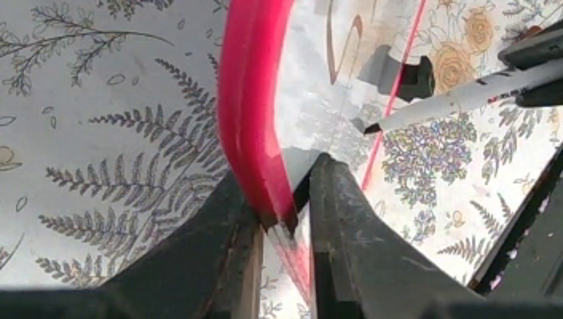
Operator: Taking 60 centimetres as the threshold, is the surface at (51, 114) beyond it from the camera? True or false?
Robot: False
Operator: how far away is the surface at (560, 225) from the surface at (415, 279)
Roughly is fine. Answer in a sentence.
Robot: My estimate is 46 centimetres.
Operator: How far does the camera sit from the surface at (249, 206)? Roughly is fine. Answer in a sentence.
Robot: I'd say 11 centimetres.
Operator: How far is the surface at (415, 279) from me, looking through this camera? Roughly is fine. Tell me briefly.
Robot: Estimated at 8 centimetres.
Operator: i need the depth for the surface at (93, 193)
Roughly is fine. Tell me briefly.
Robot: 31 centimetres or so.
Operator: Distance between the surface at (67, 244) and the surface at (230, 308) please
Roughly is fine. Answer in a sentence.
Robot: They're about 24 centimetres apart.
